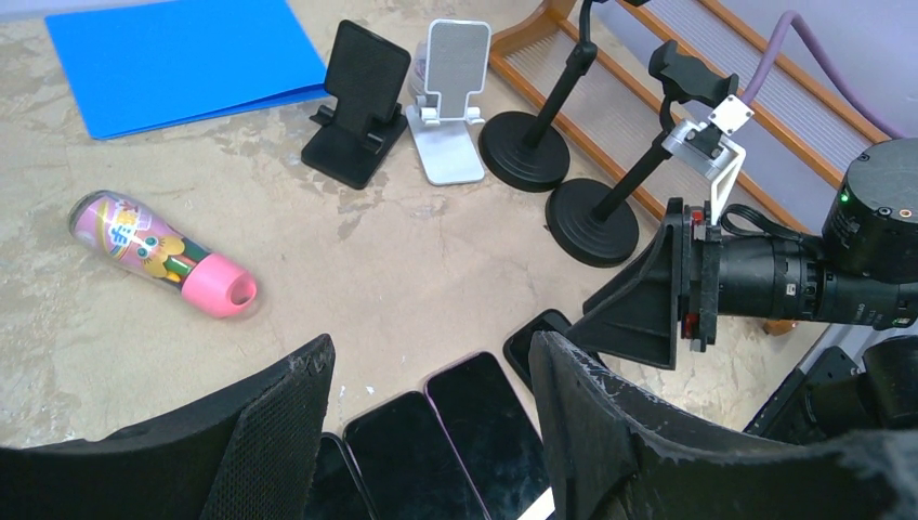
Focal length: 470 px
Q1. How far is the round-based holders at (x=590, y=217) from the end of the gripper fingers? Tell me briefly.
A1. That's about 401 mm.

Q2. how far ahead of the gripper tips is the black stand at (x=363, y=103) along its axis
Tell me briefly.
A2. 312 mm from the fingertips.

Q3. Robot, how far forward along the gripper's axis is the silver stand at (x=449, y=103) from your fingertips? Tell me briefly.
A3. The silver stand at (x=449, y=103): 360 mm.

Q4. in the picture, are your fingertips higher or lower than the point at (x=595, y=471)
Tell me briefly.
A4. The fingertips are higher in the picture.

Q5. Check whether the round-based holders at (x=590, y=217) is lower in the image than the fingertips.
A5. No.

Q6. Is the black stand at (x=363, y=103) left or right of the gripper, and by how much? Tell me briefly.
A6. About 86 mm to the left.

